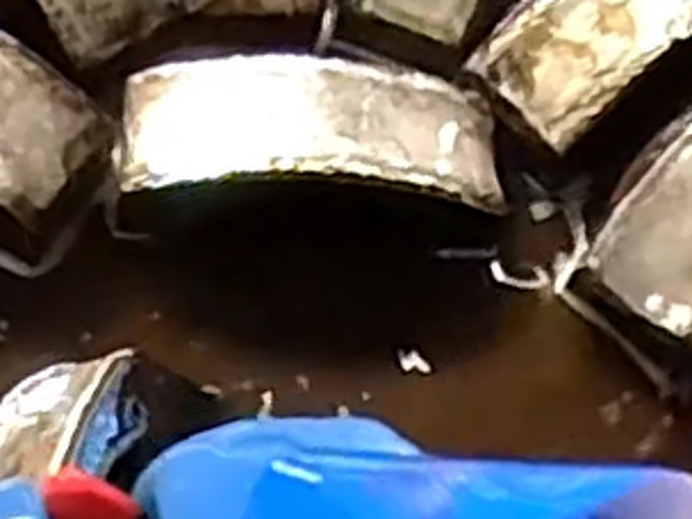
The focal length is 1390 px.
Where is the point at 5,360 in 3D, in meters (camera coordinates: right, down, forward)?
(-0.138, 0.041, 0.556)

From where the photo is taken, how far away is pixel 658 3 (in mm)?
618

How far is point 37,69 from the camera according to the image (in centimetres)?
55.6

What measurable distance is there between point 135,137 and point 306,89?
0.073 metres

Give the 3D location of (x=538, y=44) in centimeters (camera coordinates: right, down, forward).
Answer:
(8.4, -9.4, 61.1)

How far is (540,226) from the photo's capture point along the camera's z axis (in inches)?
24.60

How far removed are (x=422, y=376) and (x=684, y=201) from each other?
5.09 inches

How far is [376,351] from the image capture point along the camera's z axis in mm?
581

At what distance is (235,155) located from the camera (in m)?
0.561

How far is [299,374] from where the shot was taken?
0.571 m

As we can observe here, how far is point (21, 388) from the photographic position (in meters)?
0.553

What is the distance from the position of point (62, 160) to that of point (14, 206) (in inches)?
1.14

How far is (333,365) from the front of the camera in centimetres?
57.6

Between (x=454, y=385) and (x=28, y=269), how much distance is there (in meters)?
0.183

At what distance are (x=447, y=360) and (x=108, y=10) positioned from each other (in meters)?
0.208

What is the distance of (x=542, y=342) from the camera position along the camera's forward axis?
1.956 feet

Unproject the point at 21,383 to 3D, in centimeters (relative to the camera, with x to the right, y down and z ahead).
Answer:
(-13.1, 5.0, 55.5)
